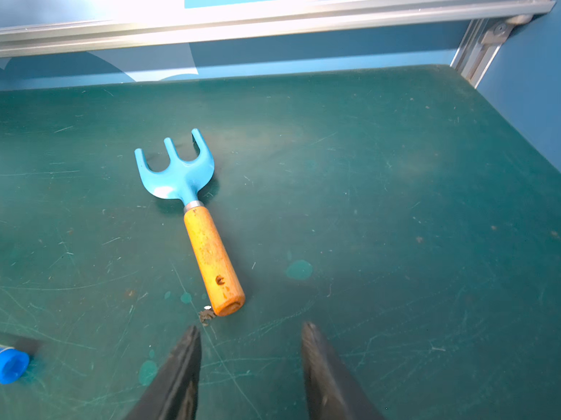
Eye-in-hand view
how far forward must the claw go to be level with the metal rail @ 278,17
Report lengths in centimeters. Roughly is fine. 33 centimeters.
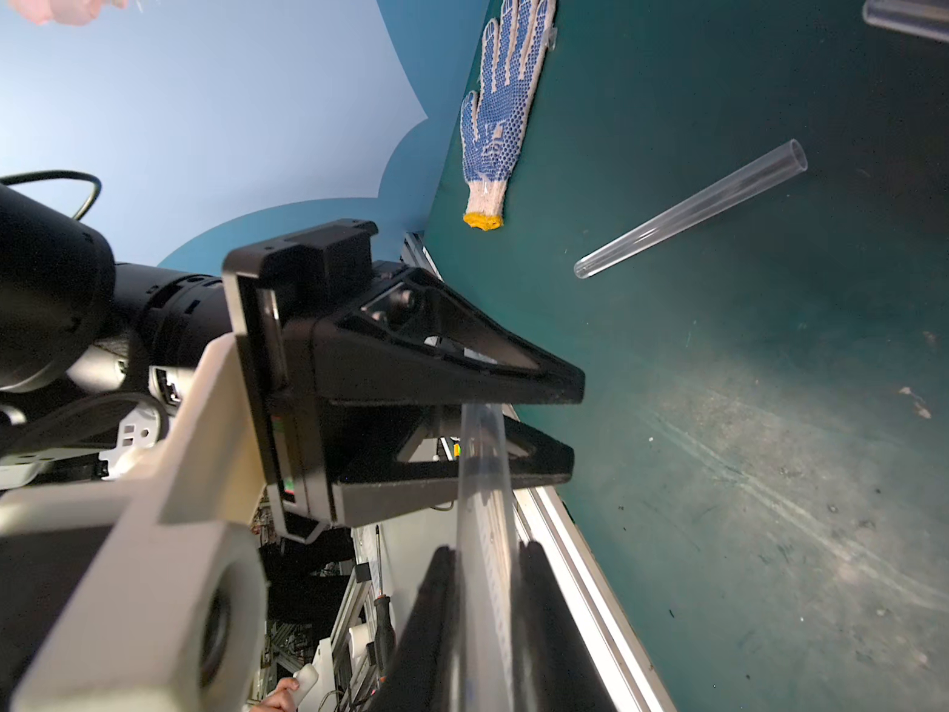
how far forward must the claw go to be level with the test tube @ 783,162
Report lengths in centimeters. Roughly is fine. 15 centimeters.
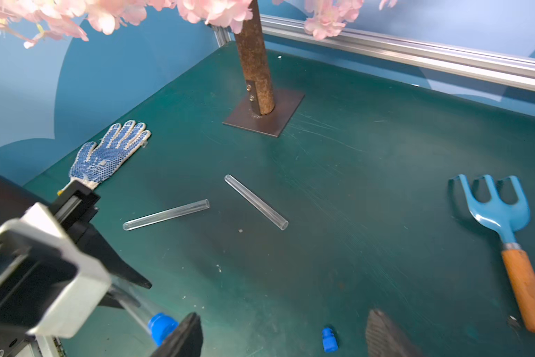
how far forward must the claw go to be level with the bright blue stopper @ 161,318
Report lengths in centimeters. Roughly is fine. 4 centimeters.
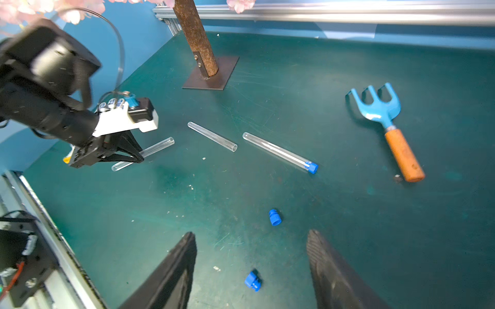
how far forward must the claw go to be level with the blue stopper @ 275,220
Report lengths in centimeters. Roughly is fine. 13 centimeters.
